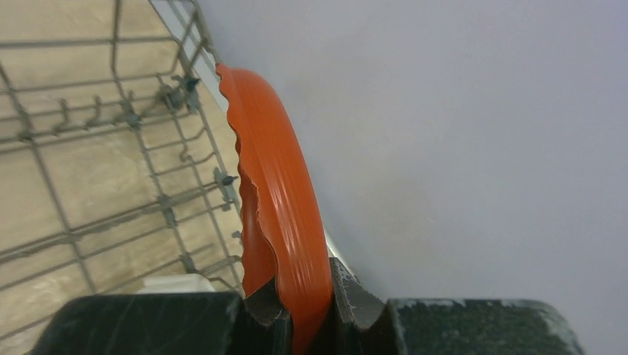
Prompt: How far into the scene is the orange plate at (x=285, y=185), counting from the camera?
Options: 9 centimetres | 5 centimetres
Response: 9 centimetres

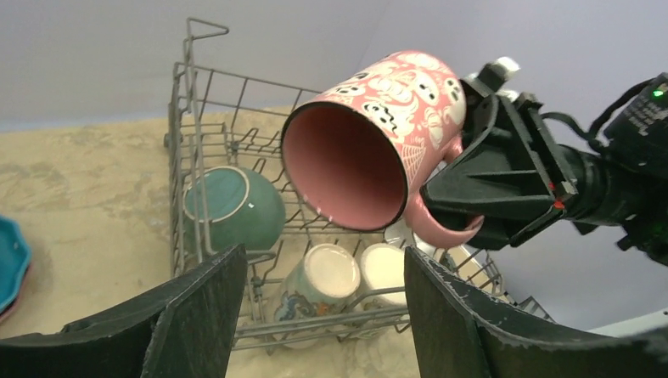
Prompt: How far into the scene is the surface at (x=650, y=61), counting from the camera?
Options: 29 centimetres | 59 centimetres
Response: 59 centimetres

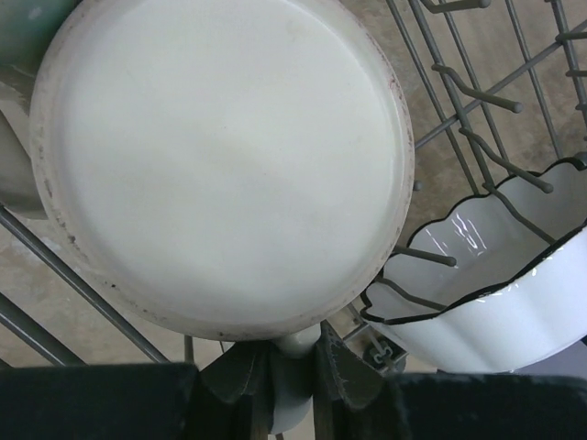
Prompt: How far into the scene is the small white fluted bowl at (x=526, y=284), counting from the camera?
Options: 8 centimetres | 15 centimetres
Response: 15 centimetres

